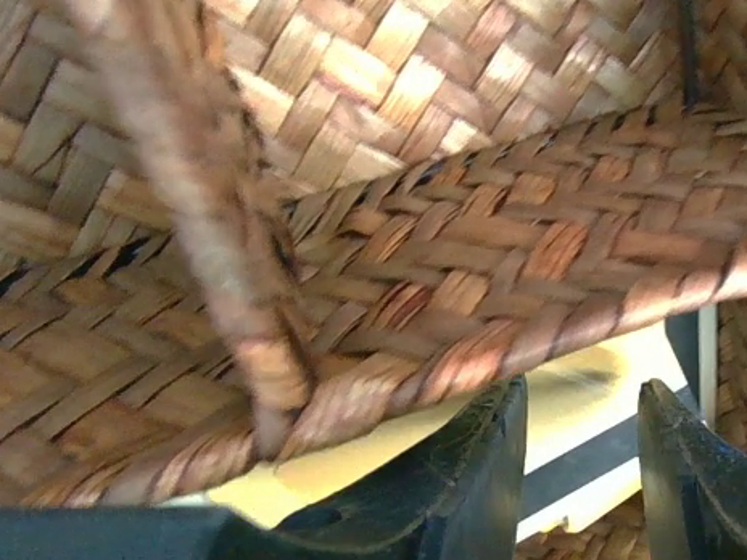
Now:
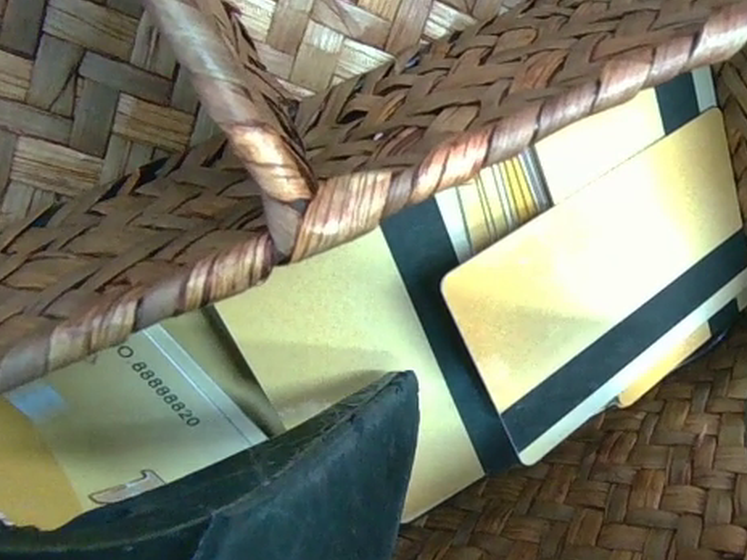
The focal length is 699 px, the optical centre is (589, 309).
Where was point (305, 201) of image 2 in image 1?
[299, 409]
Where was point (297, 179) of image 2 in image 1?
[295, 387]
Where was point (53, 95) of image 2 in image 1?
[40, 161]
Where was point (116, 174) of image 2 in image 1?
[90, 246]
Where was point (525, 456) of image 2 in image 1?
out of view
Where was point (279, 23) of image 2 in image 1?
[294, 119]
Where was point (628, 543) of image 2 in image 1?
out of view
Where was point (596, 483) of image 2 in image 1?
out of view
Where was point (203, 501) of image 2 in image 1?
on the gripper
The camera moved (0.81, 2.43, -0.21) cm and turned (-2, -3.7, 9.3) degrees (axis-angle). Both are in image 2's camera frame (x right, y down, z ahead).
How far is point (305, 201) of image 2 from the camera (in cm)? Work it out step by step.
Match in image 1: (299, 409)
Lens distortion: small
Corrected for the turn = (299, 409) rotated by (2, 3.7, -9.3) degrees = (369, 423)
Disparity in y = 423 - 201 = 222 px
Pixels from centre = 423 - 309 = 114 px
Depth = (focal length * move down - pixels from centre * move ahead) / disparity = (699 * 2.43 - 114 * (-0.21)) / 222 = (1698.57 - (-23.94)) / 222 = 1722.51 / 222 = 7.8 cm
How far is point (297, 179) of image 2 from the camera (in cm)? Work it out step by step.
Match in image 1: (295, 387)
Lens distortion: small
Corrected for the turn = (295, 387) rotated by (2, 3.7, -9.3) degrees = (362, 402)
Disparity in y = 402 - 179 = 223 px
Pixels from centre = 402 - 309 = 93 px
Depth = (focal length * move down - pixels from centre * move ahead) / disparity = (699 * 2.43 - 93 * (-0.21)) / 223 = (1698.57 - (-19.53)) / 223 = 1718.1 / 223 = 7.7 cm
